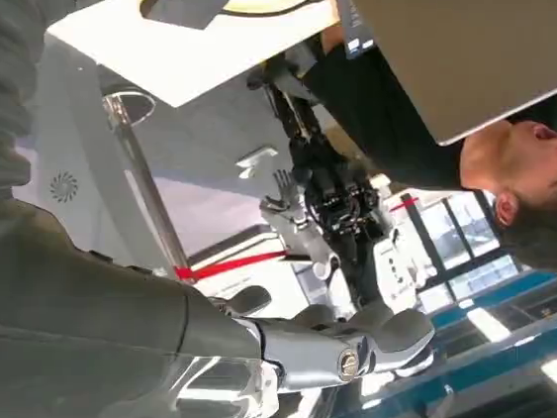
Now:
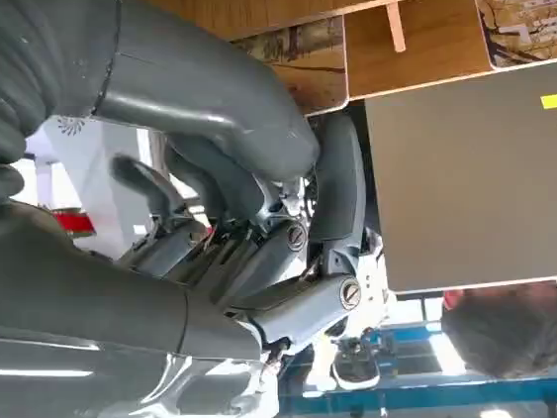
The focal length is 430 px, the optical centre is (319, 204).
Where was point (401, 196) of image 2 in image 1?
[416, 67]
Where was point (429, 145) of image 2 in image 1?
[426, 18]
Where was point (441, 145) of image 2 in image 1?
[437, 14]
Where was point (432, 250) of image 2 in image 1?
[463, 97]
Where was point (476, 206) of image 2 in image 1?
[488, 49]
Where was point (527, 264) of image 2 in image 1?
[555, 76]
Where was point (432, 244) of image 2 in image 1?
[461, 93]
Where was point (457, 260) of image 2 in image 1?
[489, 97]
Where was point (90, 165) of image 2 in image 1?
[94, 225]
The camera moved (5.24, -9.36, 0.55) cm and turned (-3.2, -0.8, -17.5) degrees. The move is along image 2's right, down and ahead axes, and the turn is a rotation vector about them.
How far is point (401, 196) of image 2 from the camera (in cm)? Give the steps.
Same point in image 1: (416, 67)
Lens distortion: small
With the camera's turn undone = (416, 67) rotated by (3.2, 0.8, 17.5) degrees = (465, 77)
Shift in y = 77 - 196 = -119 px
Pixels from centre = 77 - 204 = -127 px
Depth = (focal length × move down - pixels from centre × move ahead) / shift = (430 × (-9.36) - (-127) × 0.55) / (-119) = (-4024.8 - (-69.85)) / (-119) = -3954.95 / (-119) = 33.2 cm
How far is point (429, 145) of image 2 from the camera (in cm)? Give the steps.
Same point in image 1: (426, 18)
Lens distortion: small
With the camera's turn undone = (426, 18) rotated by (3.2, 0.8, 17.5) degrees = (491, 32)
Shift in y = 32 - 145 = -113 px
Pixels from centre = 32 - 204 = -172 px
Depth = (focal length × move down - pixels from centre × move ahead) / shift = (430 × (-9.36) - (-172) × 0.55) / (-113) = (-4024.8 - (-94.6)) / (-113) = -3930.2 / (-113) = 34.8 cm
